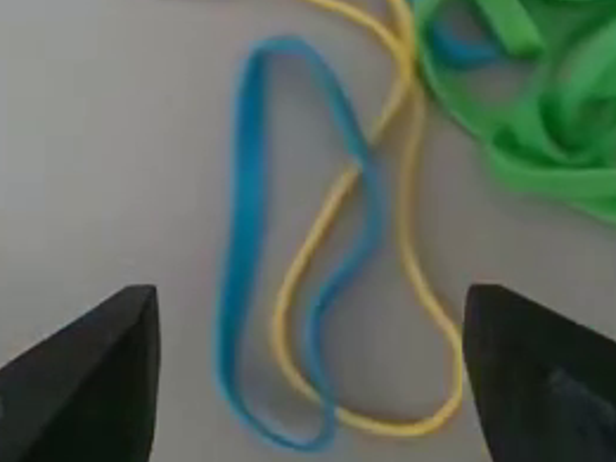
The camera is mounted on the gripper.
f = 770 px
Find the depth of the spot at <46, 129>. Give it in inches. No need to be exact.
I'd say 6 in.
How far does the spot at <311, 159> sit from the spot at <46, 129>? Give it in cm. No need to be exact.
approx 5 cm
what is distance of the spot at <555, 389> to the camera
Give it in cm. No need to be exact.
That's 8 cm.
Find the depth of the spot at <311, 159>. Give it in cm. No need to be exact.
Depth: 15 cm.
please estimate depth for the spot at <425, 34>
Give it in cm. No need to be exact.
Approximately 15 cm.
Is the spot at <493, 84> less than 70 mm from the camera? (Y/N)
N
